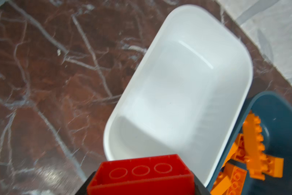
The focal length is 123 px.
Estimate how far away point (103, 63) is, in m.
0.21
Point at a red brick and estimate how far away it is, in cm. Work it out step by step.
Position in the image: (141, 187)
Edge pixels: (87, 193), (194, 182)
Apparent size = √((194 - 87)² + (193 - 182)²) = 108 px
True size ≈ 6.1 cm
Depth = focal length × true size / apparent size = 123 × 6.1 / 108 = 6.9 cm
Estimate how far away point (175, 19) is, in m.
0.18
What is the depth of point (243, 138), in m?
0.24
